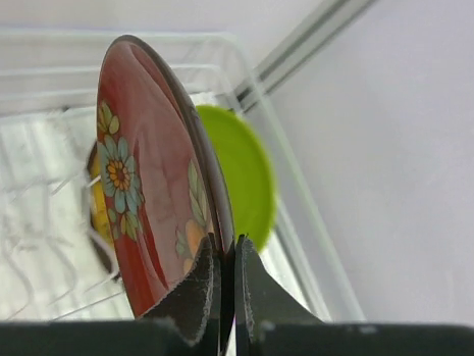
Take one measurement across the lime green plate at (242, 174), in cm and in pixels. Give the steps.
Actual size ≈ 11.3 cm
Opposite edges: (225, 109), (267, 242)
Size in the image = √((267 - 225)² + (242 - 109)²) = 139 px
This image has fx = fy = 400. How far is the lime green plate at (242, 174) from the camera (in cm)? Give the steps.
Depth = focal length × actual size / size in the image = 400 × 11.3 / 139 = 32.5 cm
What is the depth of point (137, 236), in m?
0.212
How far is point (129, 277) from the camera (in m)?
0.226
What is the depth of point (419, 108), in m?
0.386
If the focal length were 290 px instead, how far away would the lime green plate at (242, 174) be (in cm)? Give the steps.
Depth = focal length × actual size / size in the image = 290 × 11.3 / 139 = 23.6 cm
